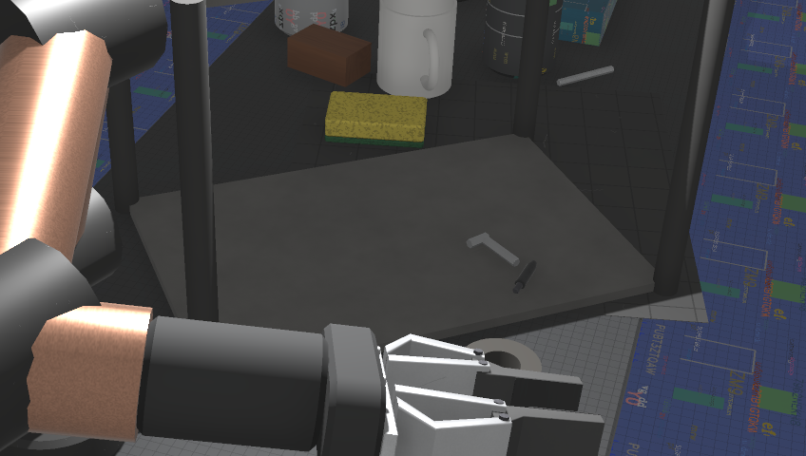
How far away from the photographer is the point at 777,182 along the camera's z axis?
276.4 cm

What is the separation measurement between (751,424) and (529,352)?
1.232m

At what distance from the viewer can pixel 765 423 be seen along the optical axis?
212.9cm

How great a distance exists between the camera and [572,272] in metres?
1.115

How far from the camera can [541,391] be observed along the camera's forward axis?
62.2cm

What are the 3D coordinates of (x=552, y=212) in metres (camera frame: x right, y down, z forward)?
(0.136, -0.014, 1.193)

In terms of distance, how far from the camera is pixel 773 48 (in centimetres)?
331.3

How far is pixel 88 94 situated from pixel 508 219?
570 millimetres

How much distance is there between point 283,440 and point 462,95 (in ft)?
2.815

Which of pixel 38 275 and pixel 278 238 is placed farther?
pixel 278 238

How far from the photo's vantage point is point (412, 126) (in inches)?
50.51

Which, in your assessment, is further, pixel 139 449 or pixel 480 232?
pixel 480 232

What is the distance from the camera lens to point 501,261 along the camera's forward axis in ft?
3.686

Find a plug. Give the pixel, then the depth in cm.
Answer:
(525, 276), 109.2 cm

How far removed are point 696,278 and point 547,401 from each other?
21.26 inches

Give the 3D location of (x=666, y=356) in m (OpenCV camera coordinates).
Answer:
(0.453, 0.221, 2.261)

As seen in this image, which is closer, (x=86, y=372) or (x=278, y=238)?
(x=86, y=372)

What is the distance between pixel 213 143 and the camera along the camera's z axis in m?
1.286
